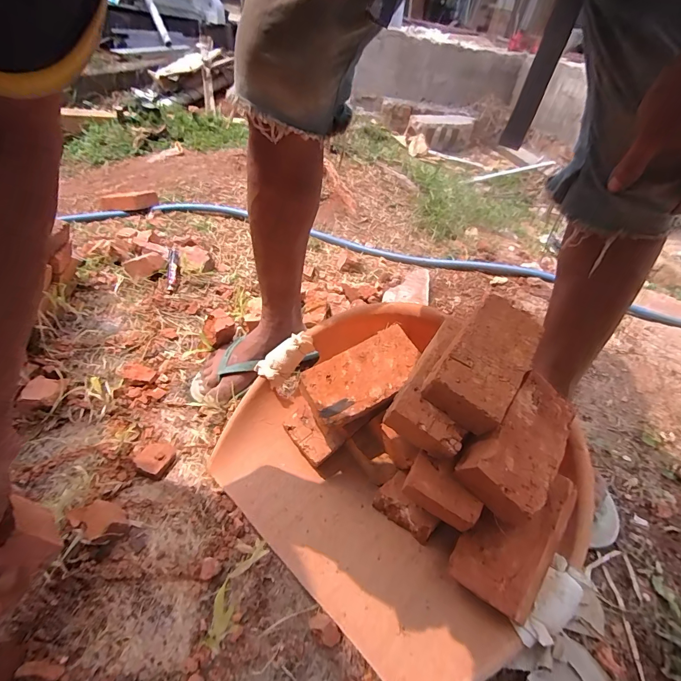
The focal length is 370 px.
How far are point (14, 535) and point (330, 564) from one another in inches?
12.26

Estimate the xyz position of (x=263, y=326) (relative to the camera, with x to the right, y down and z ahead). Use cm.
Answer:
(-13.1, -2.3, 62.5)

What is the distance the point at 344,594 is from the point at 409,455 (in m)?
0.171

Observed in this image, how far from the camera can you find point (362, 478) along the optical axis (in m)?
0.526

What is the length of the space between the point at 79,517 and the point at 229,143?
64.24 inches

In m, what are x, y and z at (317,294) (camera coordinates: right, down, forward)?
(-0.049, -0.096, 0.770)

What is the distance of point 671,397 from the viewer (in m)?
0.707

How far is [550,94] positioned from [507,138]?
187.2 cm

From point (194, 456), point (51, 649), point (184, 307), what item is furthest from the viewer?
point (184, 307)

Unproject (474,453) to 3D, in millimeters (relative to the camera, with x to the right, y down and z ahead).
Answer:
(138, 117, 382)

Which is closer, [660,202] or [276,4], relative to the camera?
[276,4]

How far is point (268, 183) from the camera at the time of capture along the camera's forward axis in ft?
1.522

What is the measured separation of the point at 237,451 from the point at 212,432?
0.236 ft

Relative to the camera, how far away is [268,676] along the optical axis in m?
0.368

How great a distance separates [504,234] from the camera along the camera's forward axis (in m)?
1.144

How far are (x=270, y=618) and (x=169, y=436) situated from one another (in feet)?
0.942

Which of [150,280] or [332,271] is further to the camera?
[332,271]

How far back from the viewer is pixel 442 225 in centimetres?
105.1

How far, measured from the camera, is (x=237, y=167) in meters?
1.345

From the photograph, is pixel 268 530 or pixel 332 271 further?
pixel 332 271

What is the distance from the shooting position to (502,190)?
1.471 metres

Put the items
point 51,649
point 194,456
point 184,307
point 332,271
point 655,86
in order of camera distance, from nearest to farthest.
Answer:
point 655,86
point 51,649
point 194,456
point 184,307
point 332,271

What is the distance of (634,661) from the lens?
398 millimetres
